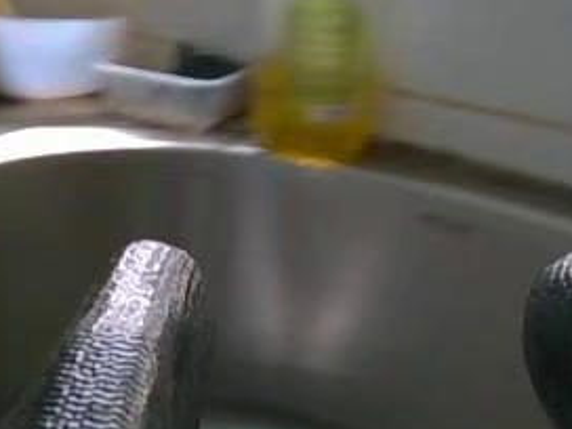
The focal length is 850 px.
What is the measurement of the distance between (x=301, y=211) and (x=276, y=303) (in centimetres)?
5.8

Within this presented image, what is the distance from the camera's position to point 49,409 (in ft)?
0.216

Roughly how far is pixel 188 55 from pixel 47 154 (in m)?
0.144

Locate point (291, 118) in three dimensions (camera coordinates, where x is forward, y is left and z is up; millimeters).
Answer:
(479, -4, 54)

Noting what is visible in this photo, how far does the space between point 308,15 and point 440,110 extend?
0.105m

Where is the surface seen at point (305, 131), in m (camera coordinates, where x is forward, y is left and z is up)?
(0.478, -0.012, 0.047)

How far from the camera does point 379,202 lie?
471mm

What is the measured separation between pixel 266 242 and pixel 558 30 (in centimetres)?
20.1

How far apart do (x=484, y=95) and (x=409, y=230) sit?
0.093 meters

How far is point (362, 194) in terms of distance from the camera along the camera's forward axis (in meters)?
0.474

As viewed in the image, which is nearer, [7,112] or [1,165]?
[1,165]

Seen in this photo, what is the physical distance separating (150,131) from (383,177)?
143 mm

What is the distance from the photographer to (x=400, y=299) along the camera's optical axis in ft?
1.559

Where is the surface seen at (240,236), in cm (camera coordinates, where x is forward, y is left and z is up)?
(49.4, 2.6, -1.2)

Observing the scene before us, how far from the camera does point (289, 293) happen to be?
498 mm

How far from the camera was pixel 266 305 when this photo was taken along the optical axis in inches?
19.75

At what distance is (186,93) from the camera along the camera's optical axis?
1.624 feet

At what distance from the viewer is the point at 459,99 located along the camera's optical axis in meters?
0.496

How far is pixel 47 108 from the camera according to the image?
0.529m
